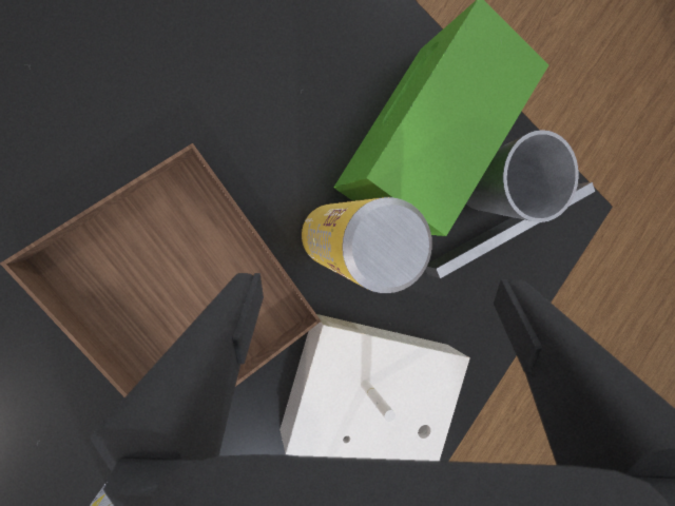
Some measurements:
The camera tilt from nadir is 16 deg.
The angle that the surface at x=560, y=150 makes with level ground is 80 deg.
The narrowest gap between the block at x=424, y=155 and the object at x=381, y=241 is 1 centimetre.
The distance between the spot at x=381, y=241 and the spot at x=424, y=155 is 9 centimetres.
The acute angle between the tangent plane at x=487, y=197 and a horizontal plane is 82 deg.
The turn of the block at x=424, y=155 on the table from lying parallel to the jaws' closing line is 58 deg.
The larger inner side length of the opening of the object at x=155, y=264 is 16 centimetres.
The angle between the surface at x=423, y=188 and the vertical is 90 deg.
